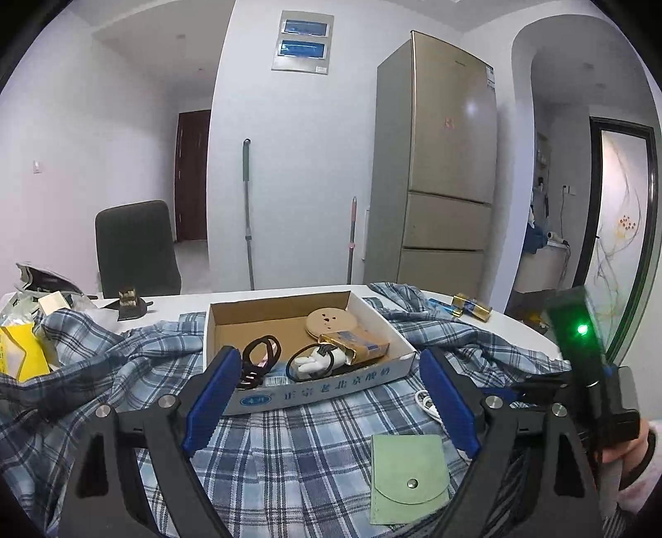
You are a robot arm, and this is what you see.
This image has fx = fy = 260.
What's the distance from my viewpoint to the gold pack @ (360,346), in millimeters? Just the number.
291
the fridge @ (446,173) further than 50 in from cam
No
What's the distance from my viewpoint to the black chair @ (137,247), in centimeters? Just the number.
81.4
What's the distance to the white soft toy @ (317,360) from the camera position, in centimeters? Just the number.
25.9
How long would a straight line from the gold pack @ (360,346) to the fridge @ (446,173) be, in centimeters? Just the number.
99.9
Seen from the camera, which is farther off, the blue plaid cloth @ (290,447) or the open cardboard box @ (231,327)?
open cardboard box
